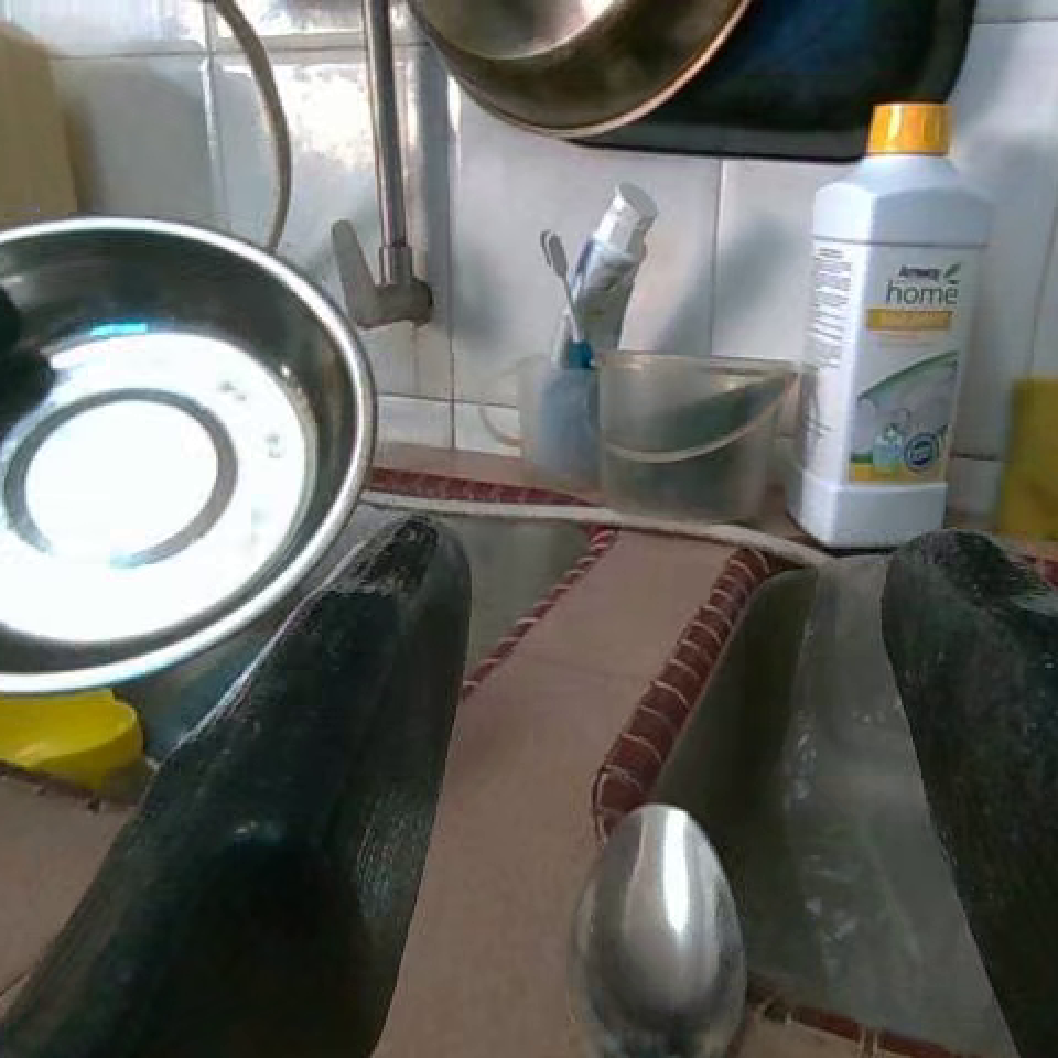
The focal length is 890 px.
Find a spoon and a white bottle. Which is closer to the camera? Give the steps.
Spoon: pixel (657, 953), depth ≈ 19.7 cm
White bottle: pixel (895, 329), depth ≈ 44.7 cm
Comparison: 19.7 < 44.7
Closer: spoon
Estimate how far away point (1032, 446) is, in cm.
50.1
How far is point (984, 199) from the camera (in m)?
0.435
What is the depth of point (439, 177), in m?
0.608
